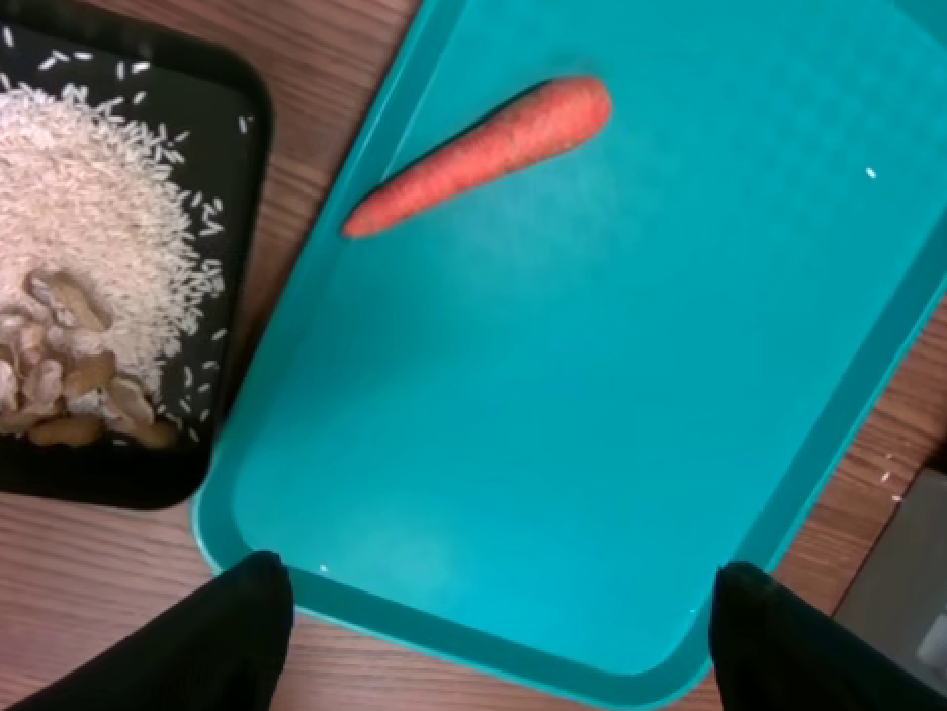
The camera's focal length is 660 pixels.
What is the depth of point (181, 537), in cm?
31.7
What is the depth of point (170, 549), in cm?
31.7
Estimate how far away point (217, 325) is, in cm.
29.3
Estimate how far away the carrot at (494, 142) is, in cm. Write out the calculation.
Real size: about 11.2 cm
Endpoints: (364, 200), (605, 95)
Size in the image = sqrt((605 - 364)^2 + (200 - 95)^2) = 263 px
Distance from the camera = focal length * real size / size in the image = 660 * 11.2 / 263 = 28.1 cm
